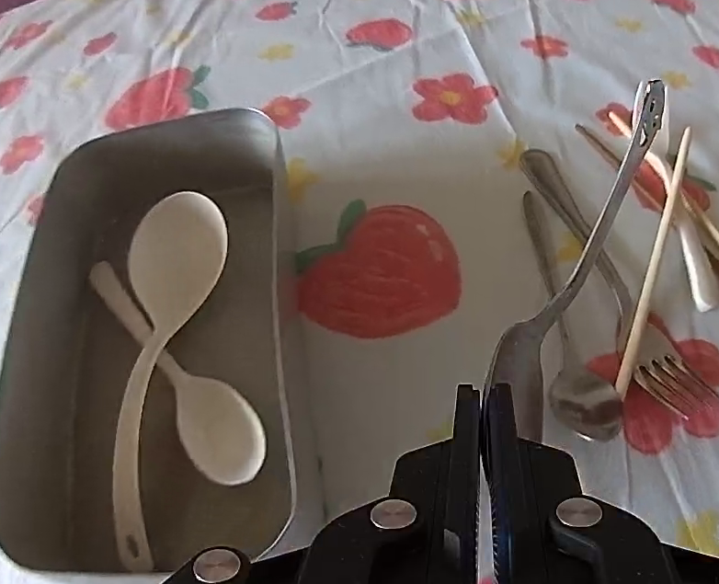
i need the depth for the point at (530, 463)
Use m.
Approx. 0.093 metres
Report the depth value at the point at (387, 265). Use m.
Approx. 0.268 metres
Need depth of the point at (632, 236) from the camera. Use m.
Approx. 0.261 metres
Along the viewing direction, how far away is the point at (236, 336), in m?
Approx. 0.253 metres
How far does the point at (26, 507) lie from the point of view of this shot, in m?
Approx. 0.182 metres
